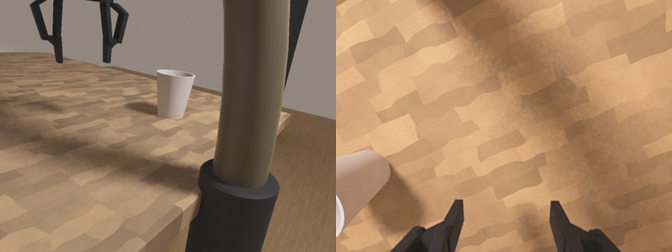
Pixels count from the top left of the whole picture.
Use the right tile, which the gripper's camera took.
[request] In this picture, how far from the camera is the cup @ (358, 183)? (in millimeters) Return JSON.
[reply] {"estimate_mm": 203}
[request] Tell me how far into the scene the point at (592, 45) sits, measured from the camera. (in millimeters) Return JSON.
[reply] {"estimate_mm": 217}
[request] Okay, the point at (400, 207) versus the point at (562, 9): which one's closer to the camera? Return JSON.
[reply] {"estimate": "point at (562, 9)"}
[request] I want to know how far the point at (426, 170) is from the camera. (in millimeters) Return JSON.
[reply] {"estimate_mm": 261}
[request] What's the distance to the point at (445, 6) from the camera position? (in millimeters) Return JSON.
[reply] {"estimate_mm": 217}
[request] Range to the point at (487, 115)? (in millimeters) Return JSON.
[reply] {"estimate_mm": 241}
